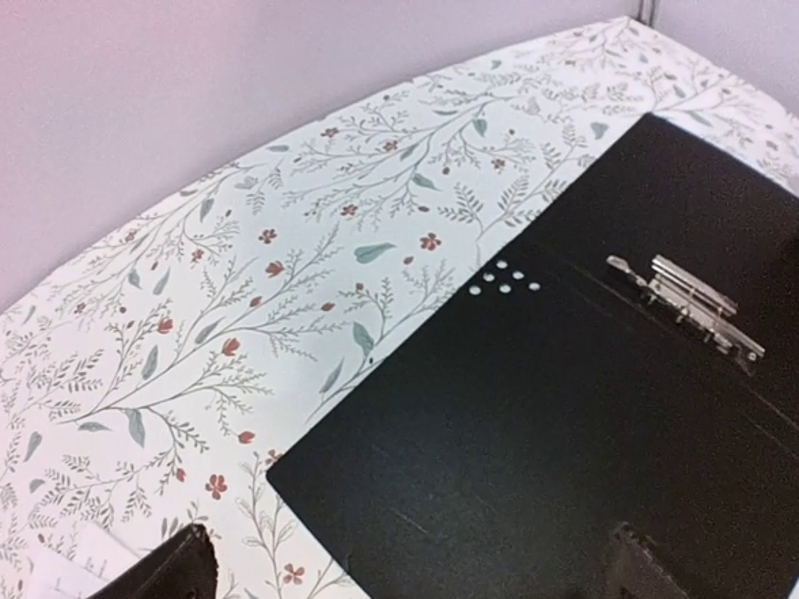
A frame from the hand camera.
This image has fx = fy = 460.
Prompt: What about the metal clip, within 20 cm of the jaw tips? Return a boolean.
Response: false

